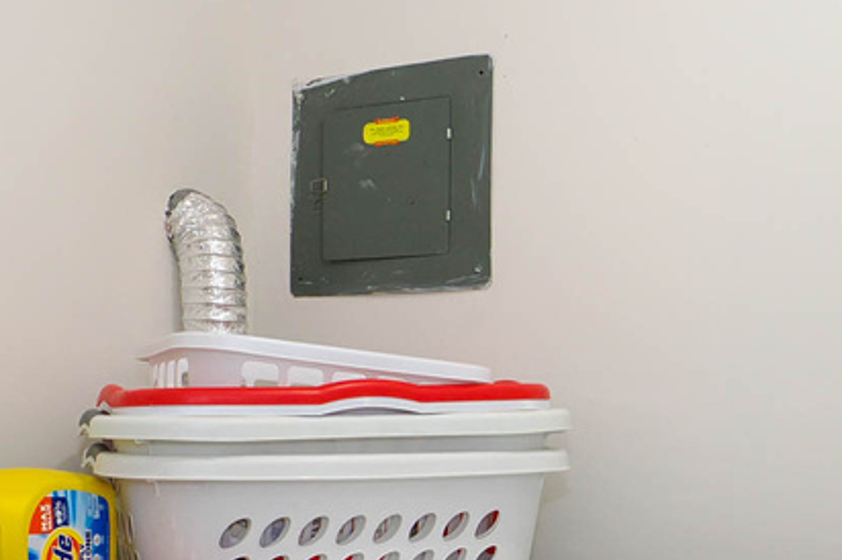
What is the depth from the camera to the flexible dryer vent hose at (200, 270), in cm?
182.4
